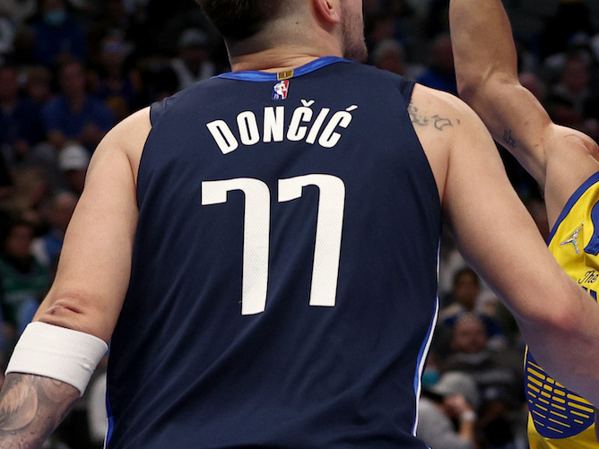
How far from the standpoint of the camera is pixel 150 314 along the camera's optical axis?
2922mm

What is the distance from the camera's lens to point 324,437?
8.98 ft

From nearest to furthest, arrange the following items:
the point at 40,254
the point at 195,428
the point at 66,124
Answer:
the point at 195,428, the point at 40,254, the point at 66,124

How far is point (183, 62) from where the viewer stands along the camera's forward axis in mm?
15336

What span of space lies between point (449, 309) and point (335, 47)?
28.2 ft

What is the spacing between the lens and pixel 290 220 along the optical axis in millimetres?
2858

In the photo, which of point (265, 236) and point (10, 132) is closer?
point (265, 236)

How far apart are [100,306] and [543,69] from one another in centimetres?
1410

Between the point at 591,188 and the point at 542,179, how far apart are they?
337 mm

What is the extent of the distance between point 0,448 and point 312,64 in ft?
3.26

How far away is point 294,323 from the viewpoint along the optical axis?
9.22ft

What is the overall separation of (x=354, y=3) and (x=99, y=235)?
78cm

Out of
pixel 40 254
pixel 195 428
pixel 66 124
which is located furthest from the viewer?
pixel 66 124

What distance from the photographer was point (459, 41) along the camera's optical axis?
4730 mm

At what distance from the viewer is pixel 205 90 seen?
3.07m

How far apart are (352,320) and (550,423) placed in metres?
1.52

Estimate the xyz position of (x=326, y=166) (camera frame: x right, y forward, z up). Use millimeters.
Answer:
(54, 2898, 115)

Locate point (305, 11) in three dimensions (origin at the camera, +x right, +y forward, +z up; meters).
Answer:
(0.01, 3.11, 0.45)

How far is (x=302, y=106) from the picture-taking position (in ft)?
9.78

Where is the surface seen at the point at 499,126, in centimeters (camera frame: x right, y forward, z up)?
(66, 480, 32)

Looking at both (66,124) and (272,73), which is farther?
(66,124)

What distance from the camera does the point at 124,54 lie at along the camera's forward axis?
1521 cm
